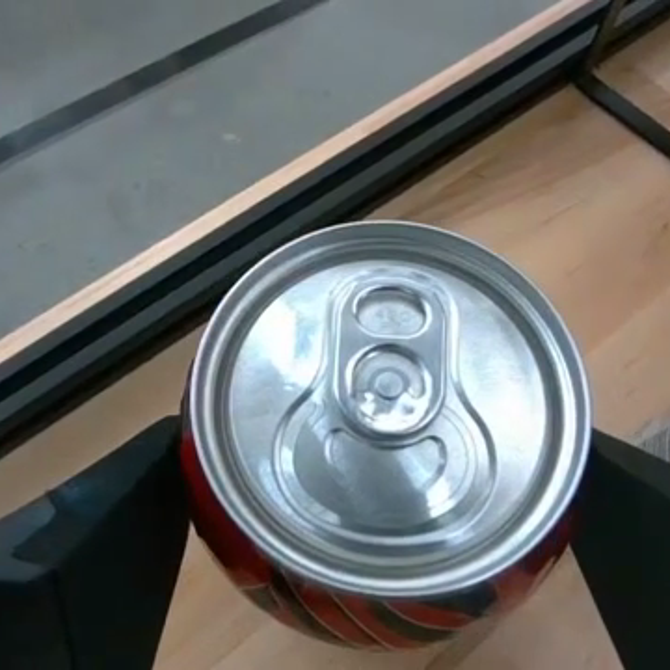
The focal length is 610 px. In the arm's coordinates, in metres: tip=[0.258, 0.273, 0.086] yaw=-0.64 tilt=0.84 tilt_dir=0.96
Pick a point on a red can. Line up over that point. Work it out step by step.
Red can: pixel (391, 410)
Where the gripper would land: (375, 445)
Gap right in the picture: about 0.000 m
Gap up in the picture: about -0.007 m, after correcting for the viewing angle (in raw pixels, the point is above the landing spot)
Picture right, in the arm's axes = (cos(yaw), sin(yaw)) = (cos(-0.64), sin(-0.64)) = (0.802, -0.597)
Picture up, in the arm's axes = (-sin(yaw), cos(yaw)) = (0.597, 0.802)
Move = gap right * picture right + gap up * picture up = 0.000 * (0.802, -0.597) + (-0.007) * (0.597, 0.802) = (-0.004, -0.006) m
Target = tip + move = (0.258, 0.273) + (-0.004, -0.006) = (0.254, 0.267) m
Distance to move = sqrt((-0.004)^2 + (-0.006)^2) = 0.007 m
Lined up before the move (within 0.02 m)? 0.007 < 0.02, so yes
